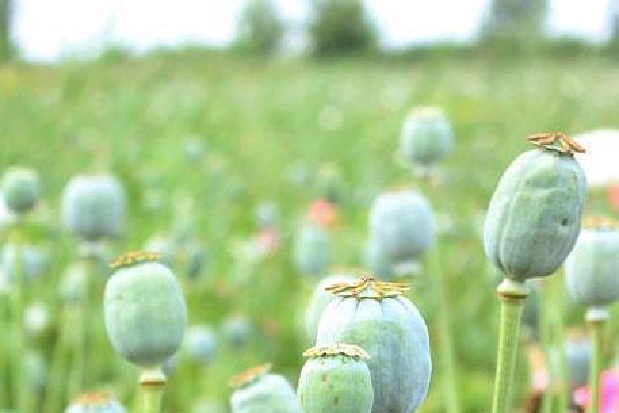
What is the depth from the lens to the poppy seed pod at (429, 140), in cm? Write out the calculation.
Edges: (426, 106), (426, 167)
True size across the line of sight ≈ 3.3 cm
Size in the image = 167 - 106 = 61 px
Focal length ≈ 2590 px
Distance = focal length × true size / size in the image = 2590 × 3.3 / 61 = 140.1 cm
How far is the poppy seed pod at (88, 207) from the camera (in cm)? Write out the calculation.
Edges: (92, 174), (92, 241)
True size across the line of sight ≈ 3.6 cm
Size in the image = 241 - 174 = 67 px
Distance = focal length × true size / size in the image = 2590 × 3.6 / 67 = 139.2 cm
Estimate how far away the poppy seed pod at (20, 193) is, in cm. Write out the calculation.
Edges: (20, 166), (20, 214)
True size across the line of sight ≈ 2.7 cm
Size in the image = 214 - 166 = 48 px
Distance = focal length × true size / size in the image = 2590 × 2.7 / 48 = 145.7 cm
